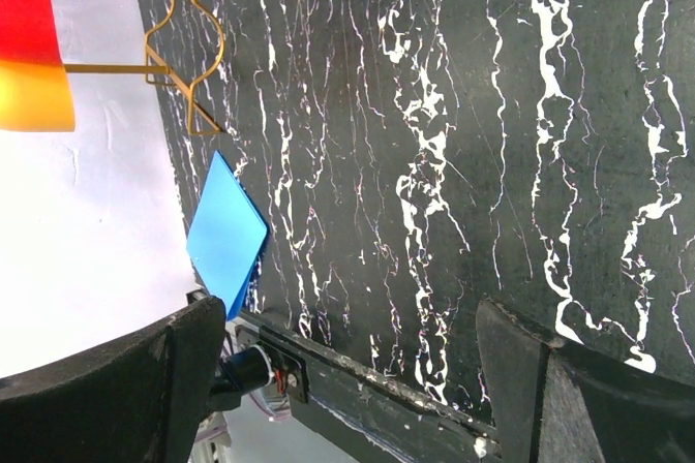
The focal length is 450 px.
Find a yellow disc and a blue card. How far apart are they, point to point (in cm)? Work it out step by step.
Yellow disc: pixel (10, 95), depth ≈ 43.7 cm
Blue card: pixel (230, 227), depth ≈ 66.2 cm
Difference across the image ≈ 18.8 cm
Depth difference = 66.2 − 43.7 = 22.5 cm
Straight-line distance = √(difference across the image² + depth difference²) = √(18.8² + 22.5²) = 29.3 cm
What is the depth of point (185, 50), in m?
0.65
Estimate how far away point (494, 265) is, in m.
0.34
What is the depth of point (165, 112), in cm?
75.7
